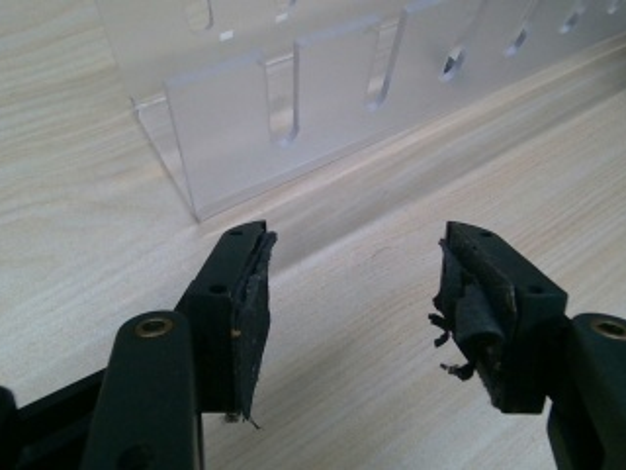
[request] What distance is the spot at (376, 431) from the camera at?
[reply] 13.3 cm
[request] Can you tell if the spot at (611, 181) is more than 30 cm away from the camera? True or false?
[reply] false
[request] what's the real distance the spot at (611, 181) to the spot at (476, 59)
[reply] 8.9 cm
